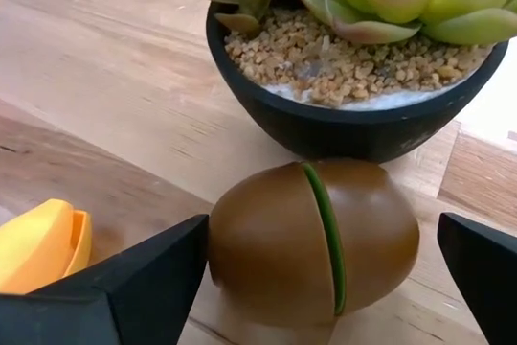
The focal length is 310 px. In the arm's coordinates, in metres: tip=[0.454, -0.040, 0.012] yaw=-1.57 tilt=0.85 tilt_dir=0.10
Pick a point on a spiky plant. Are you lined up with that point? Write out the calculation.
Spiky plant: at (355, 81)
Spot straight below the gripper: (329, 226)
Gap right in the picture: about 0.009 m
Gap up in the picture: about 0.027 m
Picture right, in the arm's axes = (cos(yaw), sin(yaw)) = (cos(-1.57), sin(-1.57)) = (0.001, -1.000)
Picture up, in the arm's axes = (-sin(yaw), cos(yaw)) = (1.000, 0.001)
Move = gap right * picture right + gap up * picture up = 0.009 * (0.001, -1.000) + 0.027 * (1.000, 0.001) = (0.027, -0.009) m
Goal = tip + move = (0.454, -0.040) + (0.027, -0.009) = (0.481, -0.049) m
Length of the move = sqrt(0.027^2 + (-0.009)^2) = 0.028 m
Lined up (within 0.02 m)? 0.028 >= 0.02, so no
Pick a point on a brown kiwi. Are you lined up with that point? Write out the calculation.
Brown kiwi: at (312, 251)
Spot straight below the gripper: (329, 226)
Gap right in the picture: about -0.004 m
Gap up in the picture: about -0.015 m
Picture right, in the arm's axes = (cos(yaw), sin(yaw)) = (cos(-1.57), sin(-1.57)) = (0.001, -1.000)
Picture up, in the arm's axes = (-sin(yaw), cos(yaw)) = (1.000, 0.001)
Move = gap right * picture right + gap up * picture up = -0.004 * (0.001, -1.000) + (-0.015) * (1.000, 0.001) = (-0.015, 0.004) m
Goal = tip + move = (0.454, -0.040) + (-0.015, 0.004) = (0.439, -0.036) m
Length of the move = sqrt((-0.015)^2 + 0.004^2) = 0.016 m
Lined up (within 0.02 m)? 0.016 < 0.02, so yes
